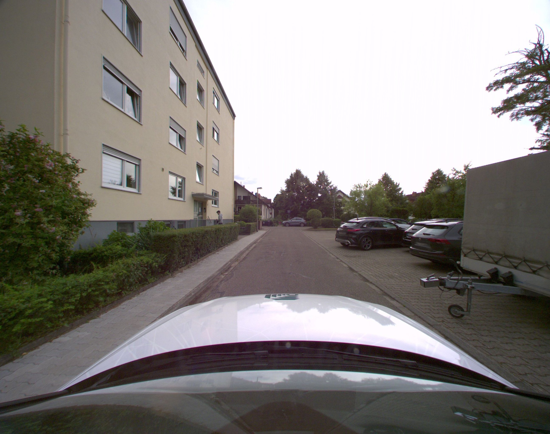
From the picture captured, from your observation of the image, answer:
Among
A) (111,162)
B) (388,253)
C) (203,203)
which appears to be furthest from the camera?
(203,203)

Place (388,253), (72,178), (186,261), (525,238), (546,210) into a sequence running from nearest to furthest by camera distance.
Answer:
1. (546,210)
2. (525,238)
3. (72,178)
4. (186,261)
5. (388,253)

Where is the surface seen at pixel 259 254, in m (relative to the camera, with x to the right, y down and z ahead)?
(-0.81, 1.58, 8.56)

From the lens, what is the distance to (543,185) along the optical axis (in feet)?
9.32

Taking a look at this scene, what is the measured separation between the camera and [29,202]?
3291 millimetres

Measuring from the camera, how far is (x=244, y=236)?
15.3 metres

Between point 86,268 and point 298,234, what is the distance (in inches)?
583

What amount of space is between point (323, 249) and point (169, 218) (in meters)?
7.77

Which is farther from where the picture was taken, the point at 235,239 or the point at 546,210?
the point at 235,239

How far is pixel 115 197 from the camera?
23.0 feet

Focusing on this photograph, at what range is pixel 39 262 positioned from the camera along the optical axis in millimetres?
3449

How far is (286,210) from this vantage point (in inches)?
1718

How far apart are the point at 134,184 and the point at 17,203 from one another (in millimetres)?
5201

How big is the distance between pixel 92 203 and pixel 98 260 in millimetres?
1389

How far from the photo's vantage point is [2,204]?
3279 millimetres

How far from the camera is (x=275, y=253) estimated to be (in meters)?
8.77

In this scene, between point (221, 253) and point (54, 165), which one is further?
point (221, 253)

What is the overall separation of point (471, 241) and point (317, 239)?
35.6ft

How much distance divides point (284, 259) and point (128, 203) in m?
6.10

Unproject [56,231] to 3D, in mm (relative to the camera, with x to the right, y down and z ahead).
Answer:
(-3557, 243, 3288)

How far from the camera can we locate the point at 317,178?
42.4 meters

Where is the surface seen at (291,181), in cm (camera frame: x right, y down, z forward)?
(250, -679, 4084)

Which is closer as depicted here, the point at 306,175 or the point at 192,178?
the point at 192,178
